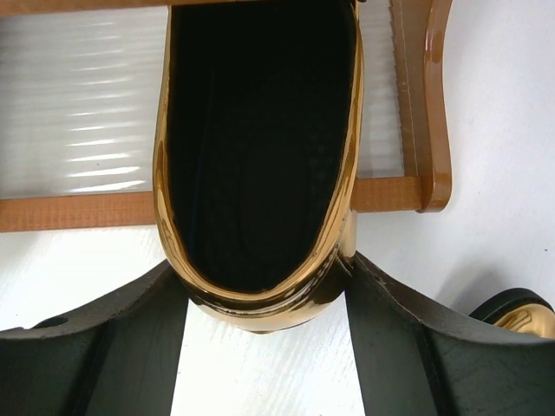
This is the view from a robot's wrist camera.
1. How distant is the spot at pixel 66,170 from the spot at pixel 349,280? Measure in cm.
Looks like 19.4 centimeters.
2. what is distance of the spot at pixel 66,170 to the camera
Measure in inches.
Its depth is about 8.6 inches.
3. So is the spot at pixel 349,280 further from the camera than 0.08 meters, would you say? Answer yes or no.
yes
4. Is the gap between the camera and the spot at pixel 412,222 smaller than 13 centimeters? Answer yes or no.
no
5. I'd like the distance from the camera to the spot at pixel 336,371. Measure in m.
The depth is 0.210 meters.
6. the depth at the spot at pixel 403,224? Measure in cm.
Approximately 21.8 centimeters.
